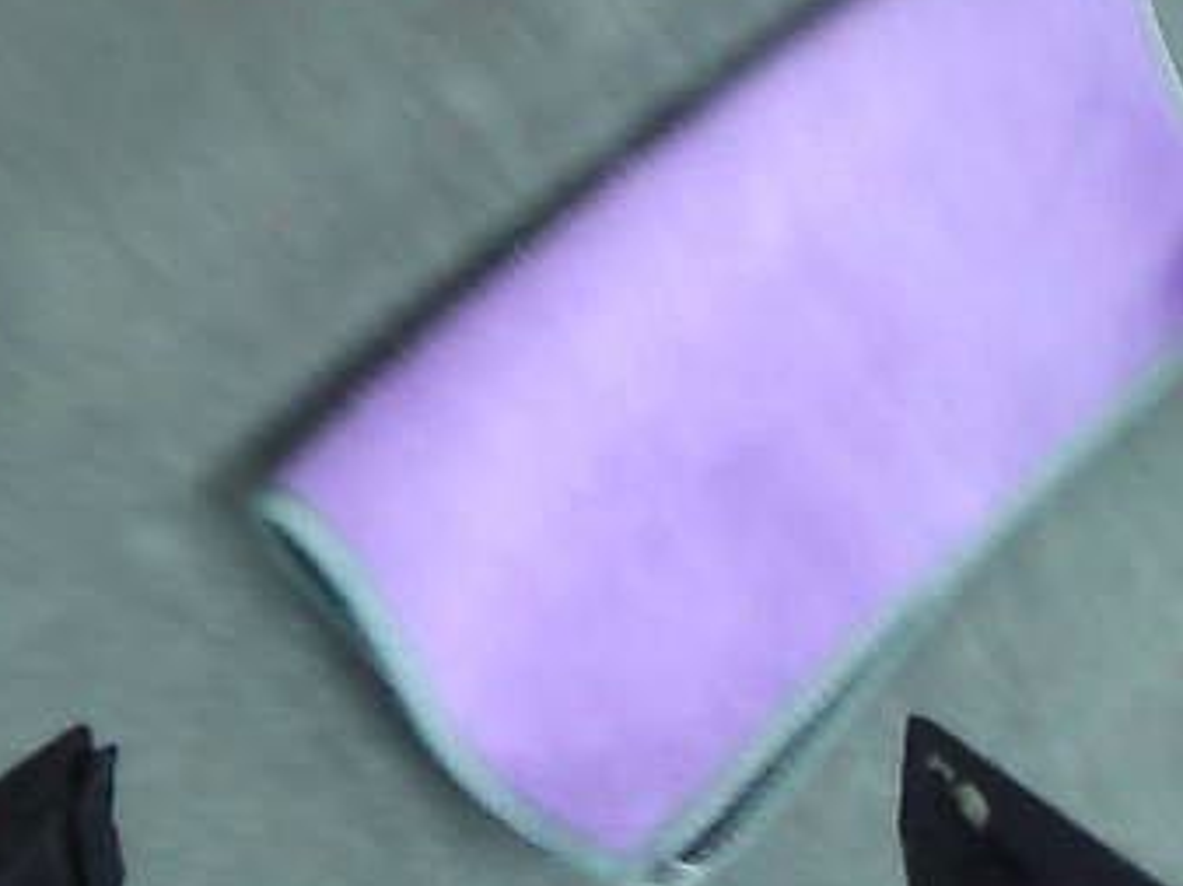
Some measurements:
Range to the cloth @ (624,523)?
Close to 315 mm.
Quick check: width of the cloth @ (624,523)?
Best guess: 114 mm.
